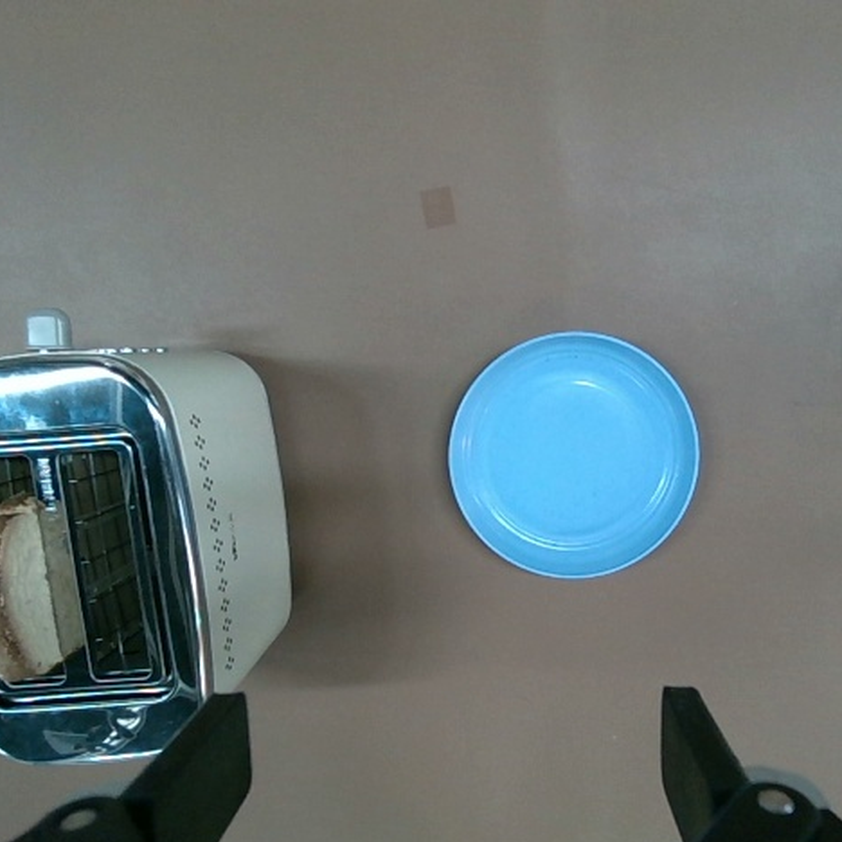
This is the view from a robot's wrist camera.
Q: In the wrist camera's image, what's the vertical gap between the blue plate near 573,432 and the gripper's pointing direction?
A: up: 32 mm
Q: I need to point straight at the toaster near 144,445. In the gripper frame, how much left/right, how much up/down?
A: left: 196 mm, then up: 38 mm
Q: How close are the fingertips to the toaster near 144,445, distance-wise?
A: ~310 mm
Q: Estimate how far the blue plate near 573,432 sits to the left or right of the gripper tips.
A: right: 65 mm
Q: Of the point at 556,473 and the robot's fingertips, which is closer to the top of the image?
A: the point at 556,473
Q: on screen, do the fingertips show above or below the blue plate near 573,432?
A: below
